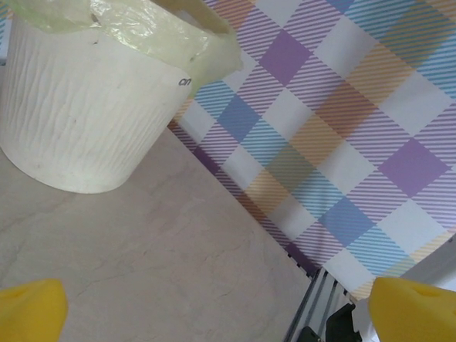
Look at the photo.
Should someone behind the camera, looking the same way, grab the bin @ (72, 110) with their left or right hand to avoid reaching across their body?
Answer:
Left
The bin @ (72, 110) should sit in the middle of the final image. Trimming is not allowed, only adding canvas: which side, right or left?
Answer:
Left
